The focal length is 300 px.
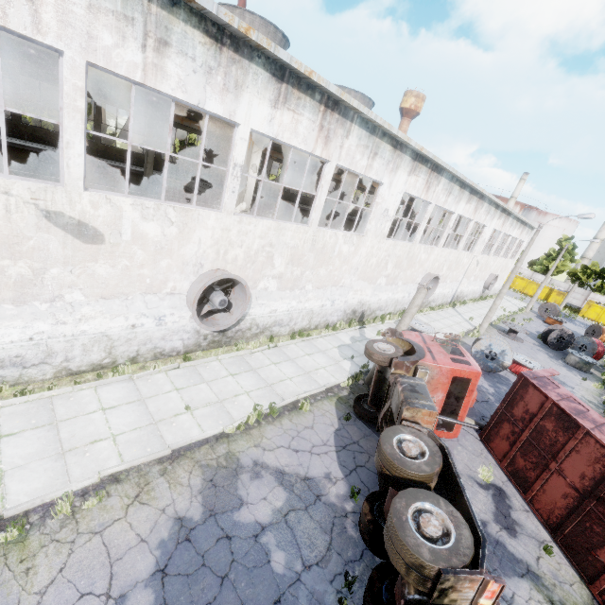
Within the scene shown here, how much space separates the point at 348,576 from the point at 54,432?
7333mm

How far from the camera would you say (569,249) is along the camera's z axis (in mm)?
55062

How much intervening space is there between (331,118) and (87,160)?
56.5ft

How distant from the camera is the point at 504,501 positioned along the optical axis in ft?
30.5

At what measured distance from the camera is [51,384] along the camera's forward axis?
26.7 ft

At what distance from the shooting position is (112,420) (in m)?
8.01

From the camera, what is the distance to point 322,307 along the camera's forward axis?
52.3ft

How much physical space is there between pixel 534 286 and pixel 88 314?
62.7m

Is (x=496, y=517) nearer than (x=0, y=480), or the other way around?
(x=0, y=480)

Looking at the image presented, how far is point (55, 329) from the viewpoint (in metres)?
8.11

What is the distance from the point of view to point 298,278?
13.6m

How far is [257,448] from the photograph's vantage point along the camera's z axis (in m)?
8.49

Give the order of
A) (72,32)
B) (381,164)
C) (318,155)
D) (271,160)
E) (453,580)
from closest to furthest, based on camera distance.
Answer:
1. (453,580)
2. (72,32)
3. (318,155)
4. (381,164)
5. (271,160)

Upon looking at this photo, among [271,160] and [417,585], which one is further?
[271,160]

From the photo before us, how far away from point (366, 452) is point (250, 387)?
440 centimetres

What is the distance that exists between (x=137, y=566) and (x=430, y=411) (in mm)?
6664

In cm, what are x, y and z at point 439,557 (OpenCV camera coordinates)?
(200, 374, 444)

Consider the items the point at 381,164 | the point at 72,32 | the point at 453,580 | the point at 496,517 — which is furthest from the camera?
the point at 381,164

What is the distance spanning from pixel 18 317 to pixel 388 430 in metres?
9.30

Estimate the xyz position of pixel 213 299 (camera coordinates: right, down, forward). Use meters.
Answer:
(-3.11, -0.12, 10.55)

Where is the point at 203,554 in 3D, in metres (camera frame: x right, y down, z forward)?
(-1.94, 4.94, 5.93)

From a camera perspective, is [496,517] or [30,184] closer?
[30,184]

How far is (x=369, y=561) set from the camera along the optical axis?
664 cm
